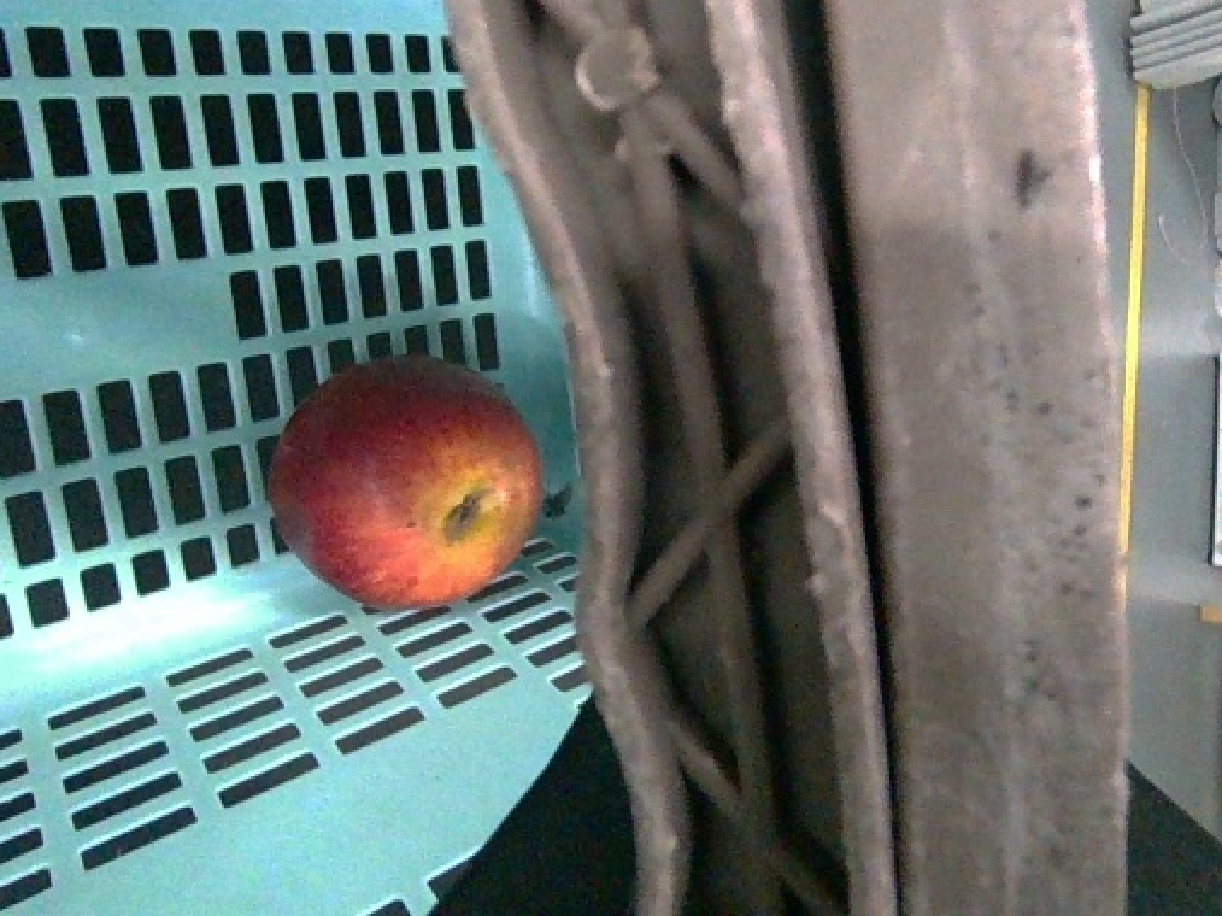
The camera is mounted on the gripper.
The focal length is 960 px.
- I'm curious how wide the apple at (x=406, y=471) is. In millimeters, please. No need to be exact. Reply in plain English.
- I'd estimate 69 mm.
